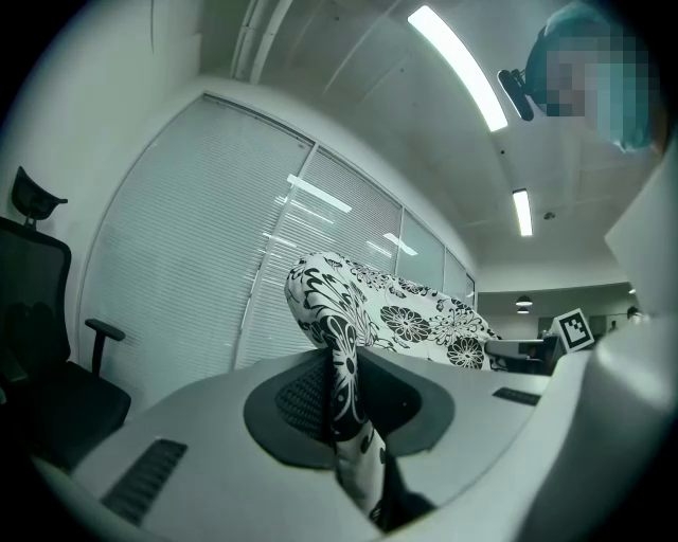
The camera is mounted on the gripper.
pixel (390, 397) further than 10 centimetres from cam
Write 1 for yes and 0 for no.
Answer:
0
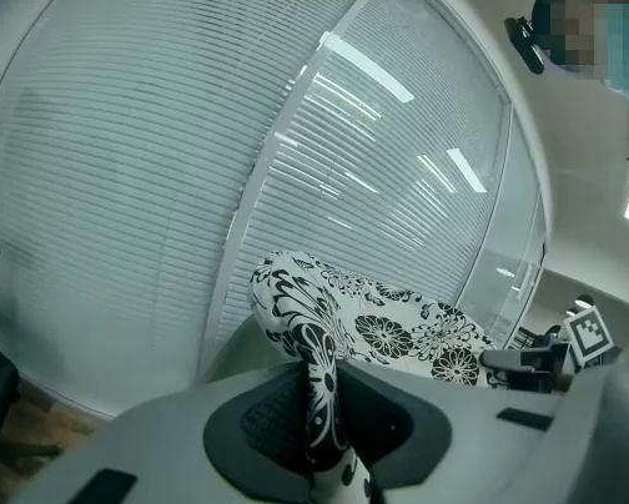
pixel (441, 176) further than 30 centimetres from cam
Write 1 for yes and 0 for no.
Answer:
1
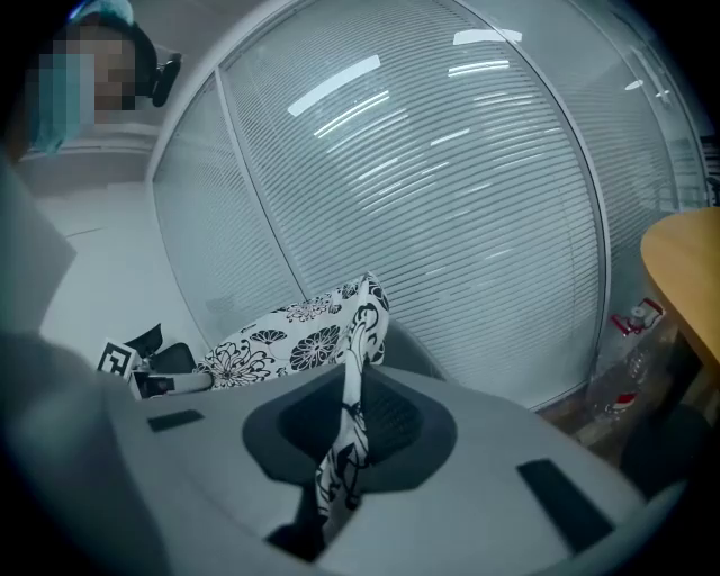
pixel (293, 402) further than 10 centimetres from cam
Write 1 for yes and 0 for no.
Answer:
0
